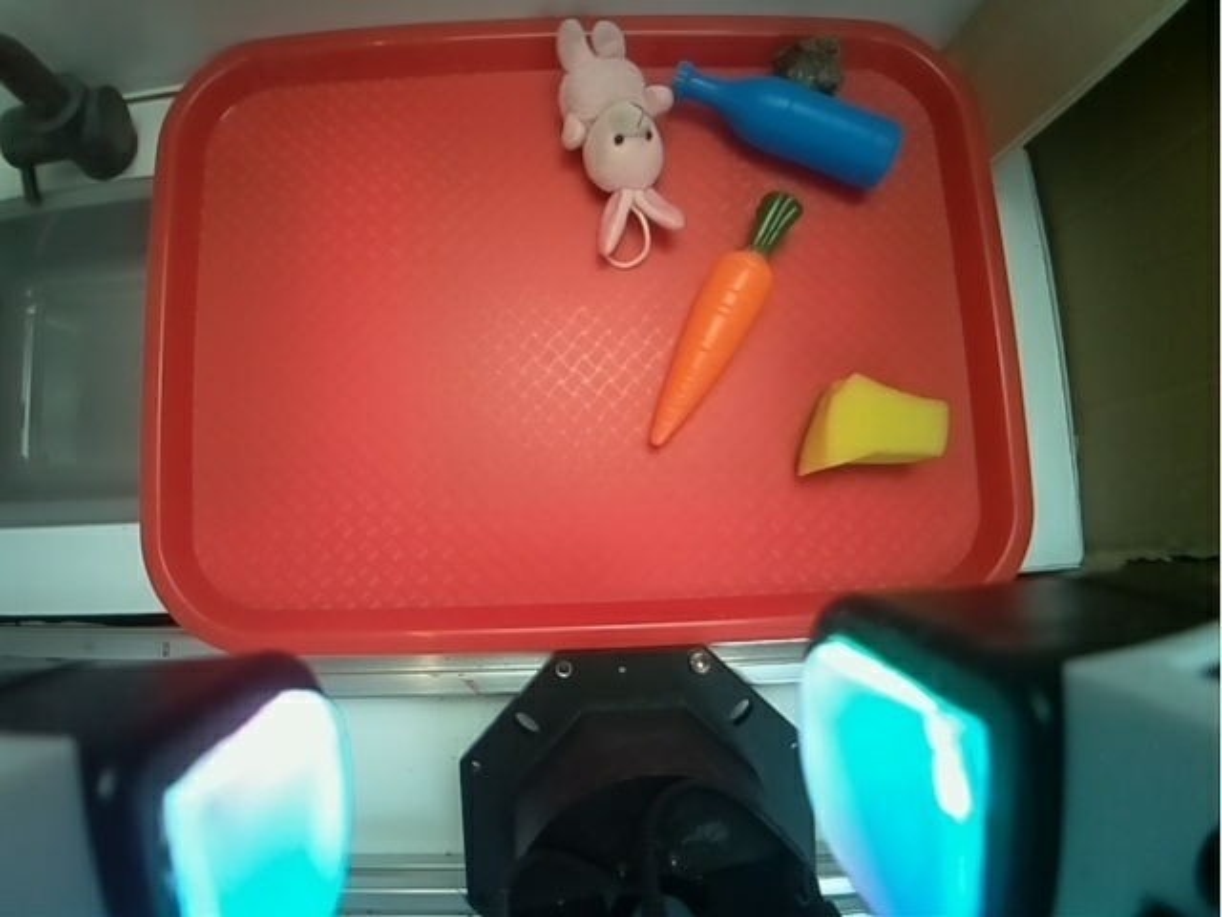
If a cover slid in from the right edge of the image, would the green sponge be hidden before or after the pink plush mouse? before
Would the green sponge mostly fit inside a crop of the image's left half? no
If a spotlight crossed the photo starting at the left edge, would it light the red tray at (382, 621) before or after lighting the centre? before
